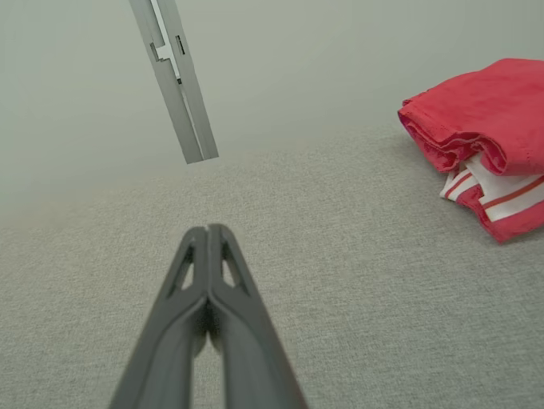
Q1. How far into the scene is the spot at column 17, row 378, counting from the camera?
A1. Roughly 25cm

Q2. How far into the scene is the spot at column 195, row 174, counting from the camera?
A2. Roughly 48cm

Q3. How far into the scene is the spot at column 265, row 100, counting from the camera?
A3. Roughly 78cm

Q4. How far into the scene is the spot at column 367, row 0, counting from the camera?
A4. Roughly 71cm

Q5. How far into the scene is the spot at column 136, row 70, counting from the camera?
A5. Roughly 74cm

Q6. How far into the scene is the spot at column 331, row 353, counting from the camera?
A6. Roughly 23cm

Q7. What's the camera's distance to the spot at column 377, row 57?
A7. Roughly 76cm

Q8. What is the true 3D distance from the spot at column 331, row 353 to the spot at column 17, row 378?
A8. Roughly 22cm

